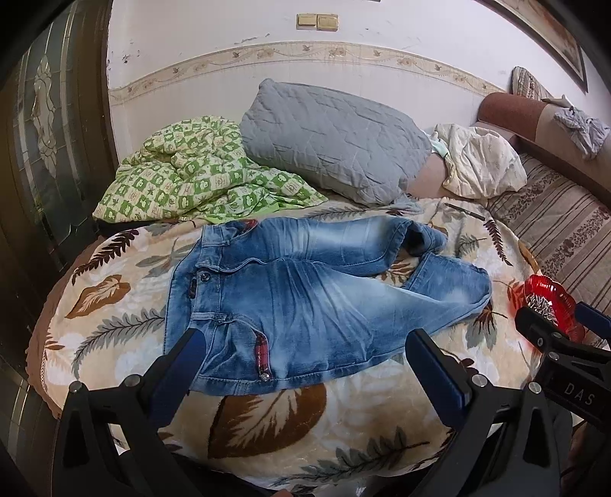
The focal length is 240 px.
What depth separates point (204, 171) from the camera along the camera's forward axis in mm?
538

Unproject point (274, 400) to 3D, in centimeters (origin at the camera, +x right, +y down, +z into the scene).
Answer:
(-3.4, 15.9, 23.7)

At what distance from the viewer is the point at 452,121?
0.82m

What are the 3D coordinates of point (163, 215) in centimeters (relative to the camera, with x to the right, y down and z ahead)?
(-37.3, -12.6, 53.2)

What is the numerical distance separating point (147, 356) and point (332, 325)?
0.27 m

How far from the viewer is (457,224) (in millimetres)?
575

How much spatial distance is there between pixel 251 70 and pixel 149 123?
564mm

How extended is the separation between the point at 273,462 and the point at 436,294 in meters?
0.35

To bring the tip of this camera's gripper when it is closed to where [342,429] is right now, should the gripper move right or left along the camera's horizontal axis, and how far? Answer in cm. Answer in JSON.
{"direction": "right", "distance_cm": 4.3}

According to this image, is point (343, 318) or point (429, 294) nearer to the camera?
point (343, 318)

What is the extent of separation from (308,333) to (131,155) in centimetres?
82.7

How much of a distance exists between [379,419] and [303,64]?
3.698ft

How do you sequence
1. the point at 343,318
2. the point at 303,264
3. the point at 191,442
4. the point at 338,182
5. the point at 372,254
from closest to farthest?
the point at 191,442, the point at 343,318, the point at 303,264, the point at 372,254, the point at 338,182

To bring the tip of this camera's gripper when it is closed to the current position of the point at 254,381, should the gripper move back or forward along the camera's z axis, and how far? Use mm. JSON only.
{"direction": "forward", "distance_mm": 107}

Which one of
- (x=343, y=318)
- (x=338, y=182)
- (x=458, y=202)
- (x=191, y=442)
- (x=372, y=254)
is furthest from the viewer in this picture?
(x=458, y=202)

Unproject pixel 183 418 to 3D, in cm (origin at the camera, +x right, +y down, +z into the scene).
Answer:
(-14.4, 18.5, 20.6)

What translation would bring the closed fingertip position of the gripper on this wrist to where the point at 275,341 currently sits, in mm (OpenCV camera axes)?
(-35, 61, 142)

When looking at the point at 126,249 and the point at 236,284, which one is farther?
the point at 126,249

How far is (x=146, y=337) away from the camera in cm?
28.4

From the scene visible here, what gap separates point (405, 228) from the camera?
1.268ft

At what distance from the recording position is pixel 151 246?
466 millimetres

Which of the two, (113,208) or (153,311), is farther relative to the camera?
(113,208)

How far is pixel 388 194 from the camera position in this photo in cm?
59.5

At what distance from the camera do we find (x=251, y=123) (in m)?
0.65

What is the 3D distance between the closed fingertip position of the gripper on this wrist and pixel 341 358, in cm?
16.4

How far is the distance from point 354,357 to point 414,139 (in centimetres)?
69.6

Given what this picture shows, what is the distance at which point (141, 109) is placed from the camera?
2.518 feet
